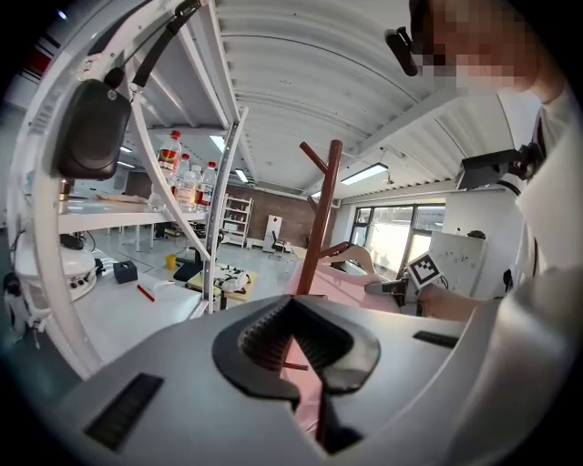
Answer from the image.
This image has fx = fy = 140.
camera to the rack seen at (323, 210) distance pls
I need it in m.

0.33

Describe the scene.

A gripper's view shows a large, bright workshop or lab with a white corrugated ceiling. A white metal frame with shelves holding bottles stands on the left, and a brown wooden post rises above a pink surface in the middle. A person with a blurred face is partly visible on the right, with large windows and a whiteboard behind.

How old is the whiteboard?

Can't tell from the photo.

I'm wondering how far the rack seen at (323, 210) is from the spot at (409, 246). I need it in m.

3.82

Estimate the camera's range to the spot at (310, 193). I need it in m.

5.18

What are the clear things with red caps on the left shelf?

Plastic bottles

